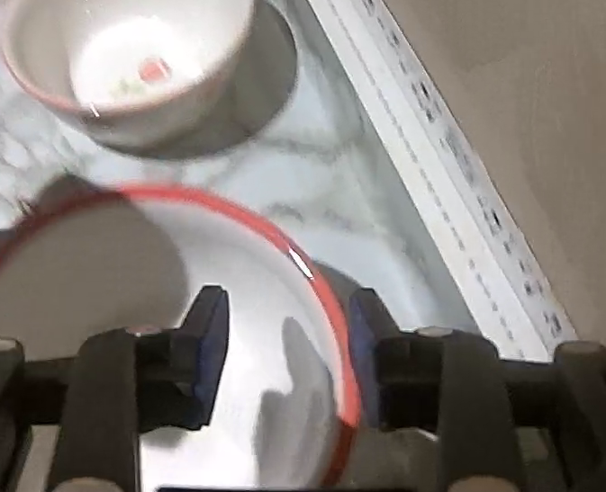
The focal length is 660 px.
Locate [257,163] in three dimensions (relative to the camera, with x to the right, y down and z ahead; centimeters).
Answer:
(-2.1, -3.8, 30.7)

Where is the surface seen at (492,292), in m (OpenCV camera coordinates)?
(0.065, 0.017, 0.227)

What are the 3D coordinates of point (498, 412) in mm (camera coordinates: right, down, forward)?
(23, 20, 77)

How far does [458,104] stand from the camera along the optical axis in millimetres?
228

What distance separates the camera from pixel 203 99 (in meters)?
0.27

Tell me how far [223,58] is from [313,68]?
2.90 inches

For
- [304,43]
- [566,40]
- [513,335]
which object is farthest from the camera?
[304,43]

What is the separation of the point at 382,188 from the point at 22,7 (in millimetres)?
183

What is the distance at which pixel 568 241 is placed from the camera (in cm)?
18.8

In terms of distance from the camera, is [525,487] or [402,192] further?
[402,192]

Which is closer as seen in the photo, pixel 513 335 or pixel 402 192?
pixel 513 335

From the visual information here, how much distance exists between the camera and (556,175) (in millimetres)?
182

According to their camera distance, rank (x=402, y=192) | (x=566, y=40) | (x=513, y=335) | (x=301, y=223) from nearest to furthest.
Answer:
(x=566, y=40), (x=513, y=335), (x=402, y=192), (x=301, y=223)

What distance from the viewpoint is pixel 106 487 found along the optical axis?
61mm

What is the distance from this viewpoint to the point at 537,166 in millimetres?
191

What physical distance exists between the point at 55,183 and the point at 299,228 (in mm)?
116

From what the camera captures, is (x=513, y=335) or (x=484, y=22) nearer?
(x=484, y=22)

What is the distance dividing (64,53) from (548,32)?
0.24m

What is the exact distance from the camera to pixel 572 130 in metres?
0.17

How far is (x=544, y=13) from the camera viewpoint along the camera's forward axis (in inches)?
6.16

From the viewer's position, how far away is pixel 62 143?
30.9 cm

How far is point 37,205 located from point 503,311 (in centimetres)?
20.8

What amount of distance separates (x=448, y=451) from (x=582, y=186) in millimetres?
124
